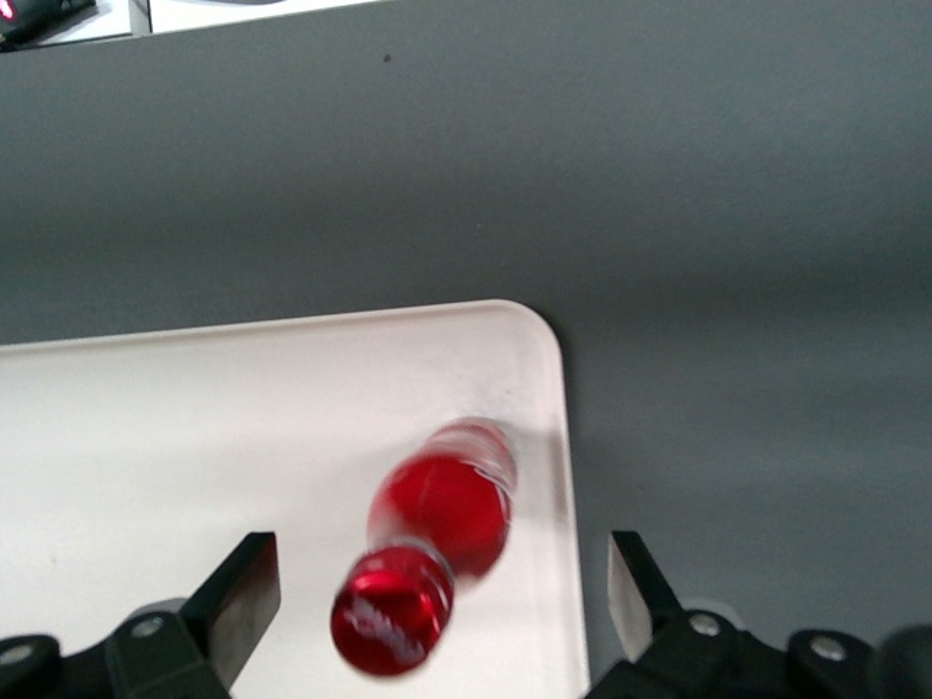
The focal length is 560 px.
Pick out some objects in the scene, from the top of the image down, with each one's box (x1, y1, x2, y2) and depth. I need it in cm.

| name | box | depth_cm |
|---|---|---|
| white tray | [0, 301, 588, 699] | 31.8 |
| red bottle | [331, 418, 517, 676] | 18.6 |

